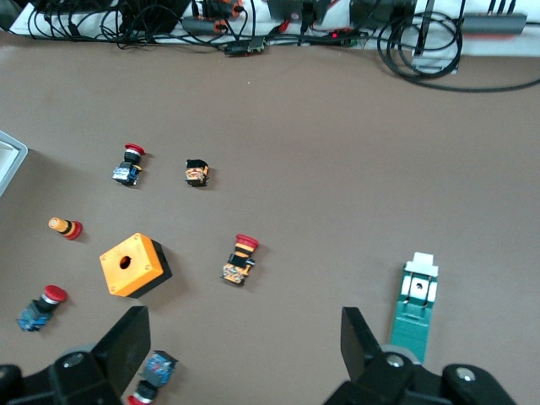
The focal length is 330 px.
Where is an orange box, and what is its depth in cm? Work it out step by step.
Location: (132, 263)
Endpoints: (119, 244), (148, 290)
Size in pixels = sqrt((148 - 119)**2 + (290 - 244)**2) = 54 px
True size ~ 8.8 cm
Depth = focal length * true size / size in pixels = 330 * 8.8 / 54 = 53.8 cm
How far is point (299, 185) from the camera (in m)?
0.56
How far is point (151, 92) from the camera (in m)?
0.74
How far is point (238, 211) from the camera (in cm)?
57.2
